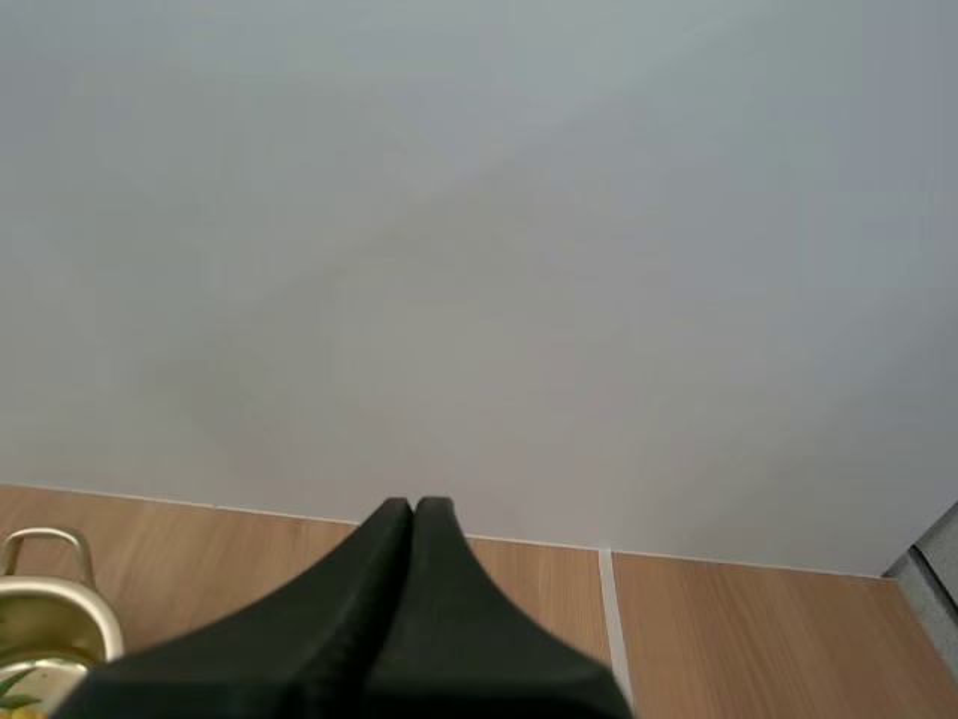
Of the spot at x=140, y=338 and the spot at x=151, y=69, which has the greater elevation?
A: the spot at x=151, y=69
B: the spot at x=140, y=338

A

